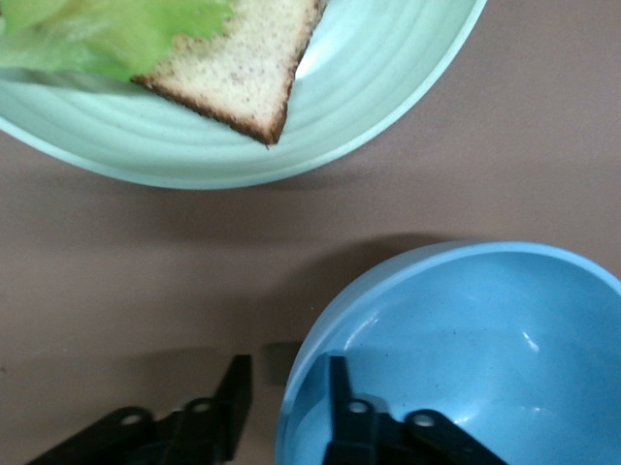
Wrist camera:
1. Estimate how far the spot at [15, 220] lies from the spot at [581, 276] in the physical scene. Answer in inches. No need to be exact.
~8 inches
2. For the spot at [581, 276] and the bowl located at [466, 358], whose distance to the camera is larger?
The bowl located at [466, 358]
3. What's the depth of the spot at [15, 220] in this frame? Answer in inches. No need to be exact.
~6 inches
4. From this vantage point, how far off is the spot at [309, 321]? Answer in inches. No need to be exact.
~6 inches
5. How far does the spot at [326, 198] lie from the point of view of this shot? Answer in inches. No need to be exact.
~6 inches
